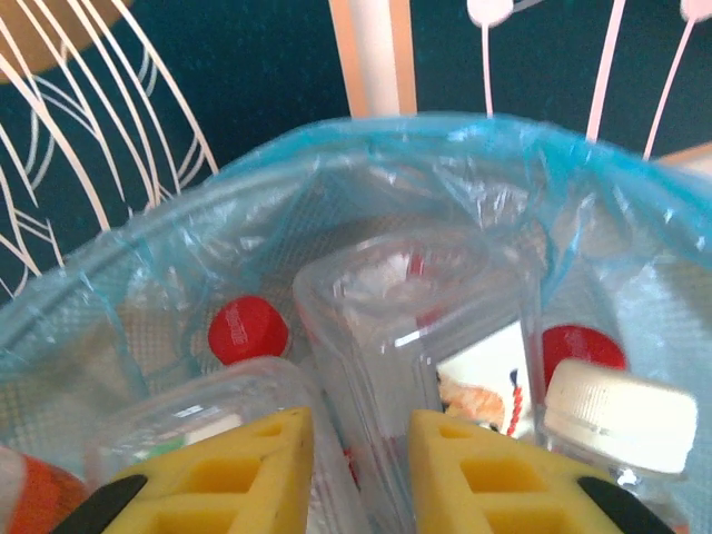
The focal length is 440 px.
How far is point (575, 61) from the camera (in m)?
0.286
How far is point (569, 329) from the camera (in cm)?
16.0
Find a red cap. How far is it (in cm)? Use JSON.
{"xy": [248, 328], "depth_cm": 16.9}
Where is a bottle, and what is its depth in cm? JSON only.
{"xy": [629, 425], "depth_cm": 10.4}
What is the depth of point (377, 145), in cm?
15.8
